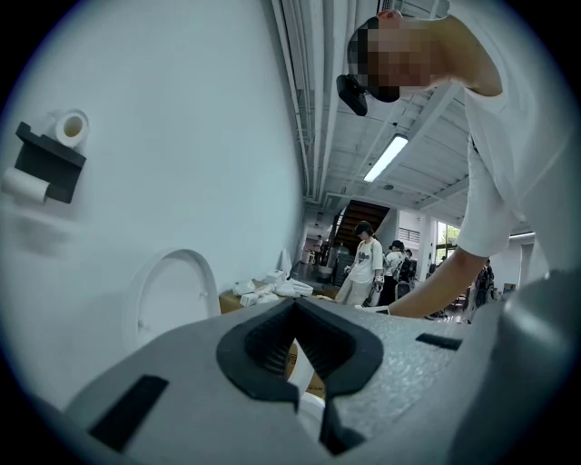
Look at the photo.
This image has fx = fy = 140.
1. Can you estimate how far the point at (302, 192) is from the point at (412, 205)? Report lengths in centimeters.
313.5
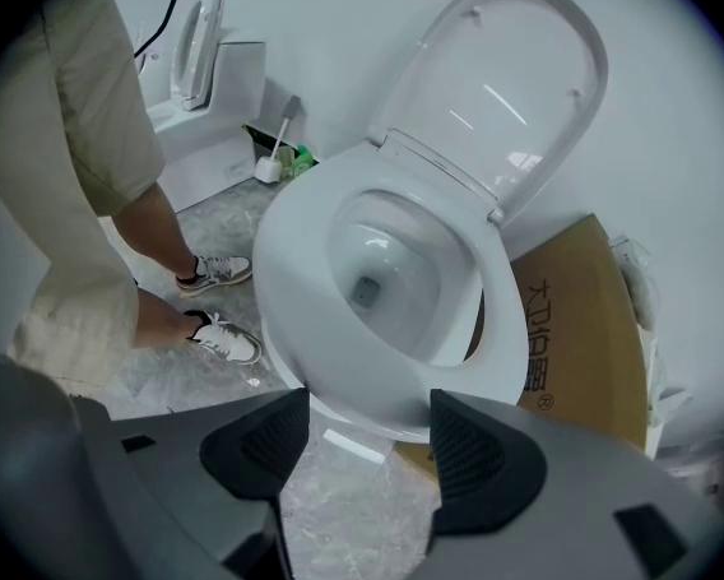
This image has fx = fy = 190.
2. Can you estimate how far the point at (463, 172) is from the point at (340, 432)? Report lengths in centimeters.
81.8
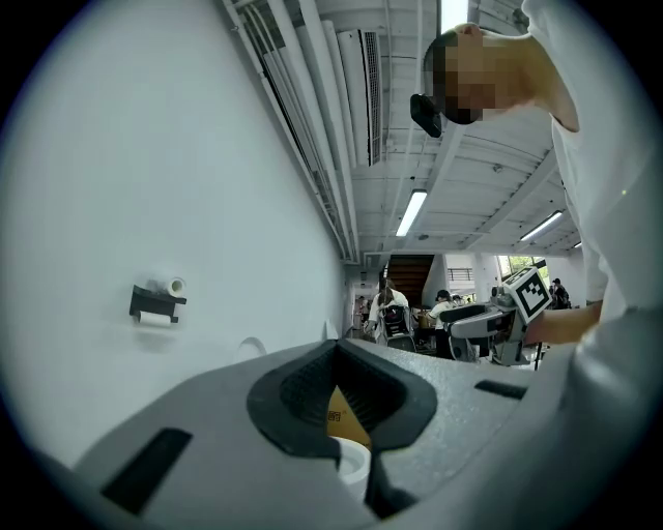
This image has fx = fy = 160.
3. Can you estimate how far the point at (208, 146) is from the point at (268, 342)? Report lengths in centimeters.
128.1
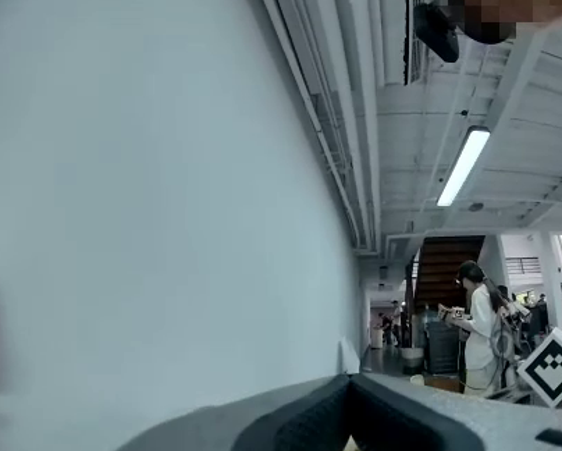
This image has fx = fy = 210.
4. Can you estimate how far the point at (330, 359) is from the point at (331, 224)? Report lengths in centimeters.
134.9
